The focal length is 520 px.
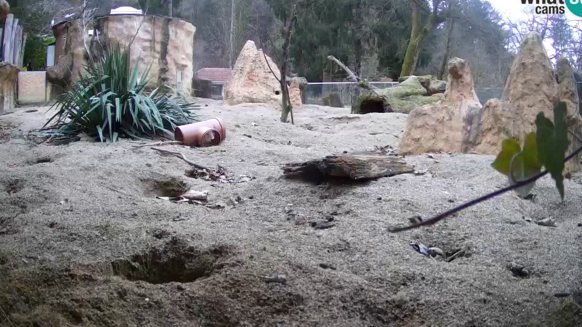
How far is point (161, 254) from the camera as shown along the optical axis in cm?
205

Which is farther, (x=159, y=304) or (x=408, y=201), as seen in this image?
(x=408, y=201)

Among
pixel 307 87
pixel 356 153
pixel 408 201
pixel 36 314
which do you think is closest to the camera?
pixel 36 314

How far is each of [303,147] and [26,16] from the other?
7.64 m

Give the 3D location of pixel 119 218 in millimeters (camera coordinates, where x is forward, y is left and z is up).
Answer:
(2462, 820, -265)

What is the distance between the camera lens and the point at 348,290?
5.73ft

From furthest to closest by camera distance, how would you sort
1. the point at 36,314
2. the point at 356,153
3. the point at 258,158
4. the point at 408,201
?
1. the point at 258,158
2. the point at 356,153
3. the point at 408,201
4. the point at 36,314

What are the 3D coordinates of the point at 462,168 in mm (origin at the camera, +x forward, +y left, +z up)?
(3742, -1228, -33)

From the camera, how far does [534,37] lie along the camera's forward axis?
4.36m

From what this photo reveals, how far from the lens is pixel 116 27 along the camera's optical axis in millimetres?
10892

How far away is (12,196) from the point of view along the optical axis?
2701 mm

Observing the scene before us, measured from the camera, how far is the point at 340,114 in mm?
8995

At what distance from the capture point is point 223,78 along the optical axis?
1680 centimetres

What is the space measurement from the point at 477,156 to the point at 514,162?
12.4ft

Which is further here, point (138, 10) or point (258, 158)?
point (138, 10)

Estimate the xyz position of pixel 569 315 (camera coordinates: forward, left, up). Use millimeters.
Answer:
(1559, -824, -449)

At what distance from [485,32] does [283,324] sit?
465 cm

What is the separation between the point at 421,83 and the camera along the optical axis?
33.4ft

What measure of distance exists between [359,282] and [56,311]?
979 mm

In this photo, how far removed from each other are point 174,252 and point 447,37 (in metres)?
6.93

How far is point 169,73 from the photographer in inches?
458

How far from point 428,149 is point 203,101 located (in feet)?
24.6

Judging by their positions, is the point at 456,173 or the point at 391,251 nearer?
the point at 391,251
